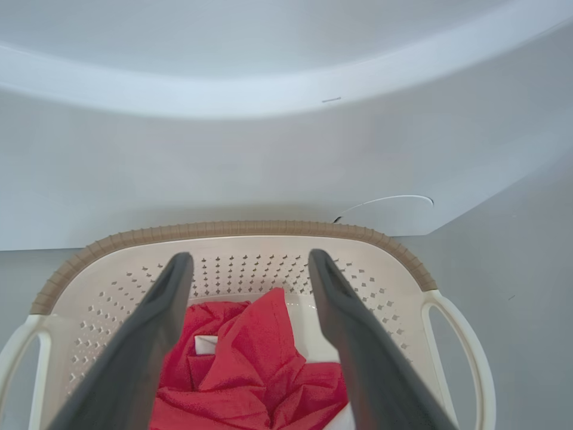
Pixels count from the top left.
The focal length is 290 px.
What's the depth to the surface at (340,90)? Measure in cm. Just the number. 17.7
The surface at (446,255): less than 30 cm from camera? no
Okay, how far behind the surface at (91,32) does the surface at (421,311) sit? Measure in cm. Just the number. 7.3
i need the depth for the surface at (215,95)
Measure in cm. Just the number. 16.9
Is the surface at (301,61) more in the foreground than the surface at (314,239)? yes
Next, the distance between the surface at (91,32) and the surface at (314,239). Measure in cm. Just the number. 18.9
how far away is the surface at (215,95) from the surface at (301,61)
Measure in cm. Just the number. 5.3
